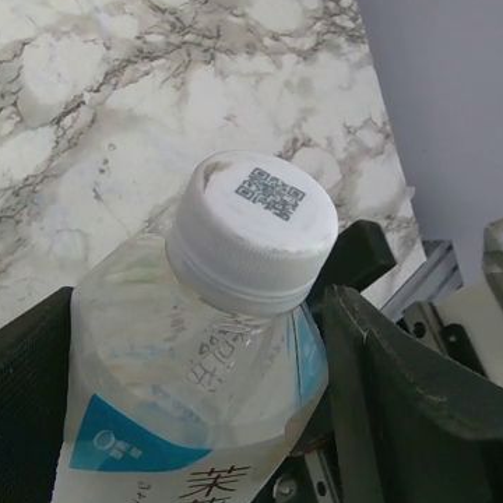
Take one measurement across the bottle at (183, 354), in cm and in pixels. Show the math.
Real size ≈ 5.4 cm
Edges: (72, 342), (326, 371)
Apparent size = sqrt((326 - 72)^2 + (371 - 342)^2) = 256 px
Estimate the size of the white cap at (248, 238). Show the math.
Real size ≈ 3.1 cm
Edges: (215, 305), (286, 162)
Apparent size = sqrt((286 - 215)^2 + (305 - 162)^2) = 160 px
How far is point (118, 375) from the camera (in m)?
0.116
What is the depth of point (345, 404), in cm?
12.6
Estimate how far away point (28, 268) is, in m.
0.371
